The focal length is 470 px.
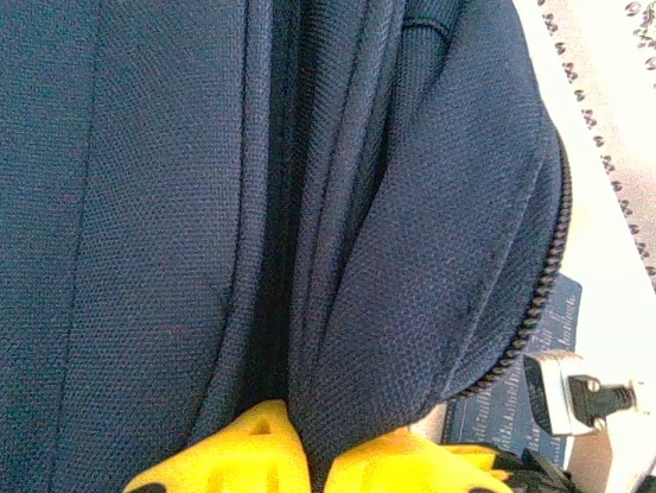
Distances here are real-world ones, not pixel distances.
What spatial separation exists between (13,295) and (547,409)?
0.238 m

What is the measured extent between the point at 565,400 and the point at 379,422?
206mm

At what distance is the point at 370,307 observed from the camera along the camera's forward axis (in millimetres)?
72

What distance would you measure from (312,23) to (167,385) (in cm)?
7.4

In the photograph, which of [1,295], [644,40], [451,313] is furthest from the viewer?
[644,40]

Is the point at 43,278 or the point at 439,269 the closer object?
the point at 439,269

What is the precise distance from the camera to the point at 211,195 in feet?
0.288

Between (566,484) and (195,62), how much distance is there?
0.261 m

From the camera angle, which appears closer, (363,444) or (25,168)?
(363,444)

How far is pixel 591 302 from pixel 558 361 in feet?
0.845

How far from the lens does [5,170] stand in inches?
3.71

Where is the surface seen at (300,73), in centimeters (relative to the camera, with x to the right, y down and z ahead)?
(-0.6, -3.5, 9.6)

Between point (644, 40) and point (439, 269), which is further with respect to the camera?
point (644, 40)

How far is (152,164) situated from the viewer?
90 millimetres

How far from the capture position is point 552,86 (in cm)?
47.3

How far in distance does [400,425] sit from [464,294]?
0.022 meters

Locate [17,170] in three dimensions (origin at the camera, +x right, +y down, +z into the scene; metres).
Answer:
(-0.065, -0.016, 0.095)

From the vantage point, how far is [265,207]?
9.2 cm

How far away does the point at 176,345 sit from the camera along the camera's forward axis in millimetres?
84

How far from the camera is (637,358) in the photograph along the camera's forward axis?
1.599ft

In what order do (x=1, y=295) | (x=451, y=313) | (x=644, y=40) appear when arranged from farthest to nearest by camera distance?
(x=644, y=40) > (x=1, y=295) > (x=451, y=313)

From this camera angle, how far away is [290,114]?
97mm

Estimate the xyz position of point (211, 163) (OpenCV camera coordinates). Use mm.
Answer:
(-22, -16, 89)
